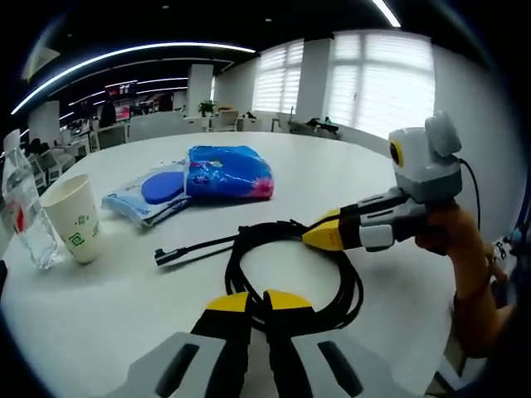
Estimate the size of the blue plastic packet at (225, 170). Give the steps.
Real span ~ 12.2 cm
Opposite edges: (189, 170), (271, 172)
Span in pixels = sqrt((271 - 189)**2 + (172 - 170)**2) = 82 px
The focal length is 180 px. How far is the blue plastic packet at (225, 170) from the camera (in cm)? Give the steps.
Distance = focal length * real span / span in pixels = 180 * 12.2 / 82 = 26.8 cm
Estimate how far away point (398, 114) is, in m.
1.410
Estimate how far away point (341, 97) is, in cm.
207.3
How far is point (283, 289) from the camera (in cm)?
14.4
